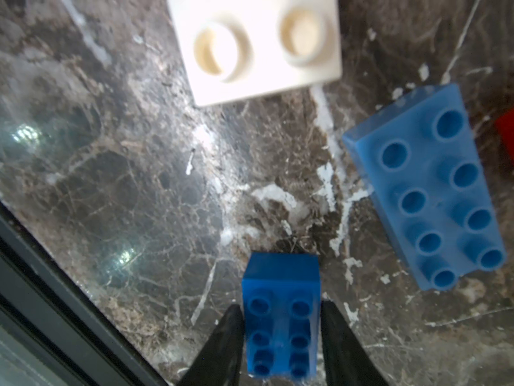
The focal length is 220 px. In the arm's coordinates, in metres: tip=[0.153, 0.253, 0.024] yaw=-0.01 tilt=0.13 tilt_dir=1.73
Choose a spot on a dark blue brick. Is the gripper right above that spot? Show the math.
Dark blue brick: pixel (281, 320)
Going straight down, the gripper lands at: (283, 315)
Gap right in the image ≈ -0.001 m
Gap up in the image ≈ 0.004 m
Image right, in the arm's axes = (cos(yaw), sin(yaw)) = (cos(-0.01), sin(-0.01)) = (1.000, -0.010)
Image up, in the arm's axes = (-sin(yaw), cos(yaw)) = (0.010, 1.000)
Move = gap right · image right + gap up · image up = -0.001 · (1.000, -0.010) + 0.004 · (0.010, 1.000) = (-0.001, 0.004) m
Goal = tip + move = (0.153, 0.253) + (-0.001, 0.004) = (0.152, 0.257) m
Length of the move = √((-0.001)² + 0.004²) = 0.004 m
Lined up (within 0.02 m)? 0.004 < 0.02, so yes
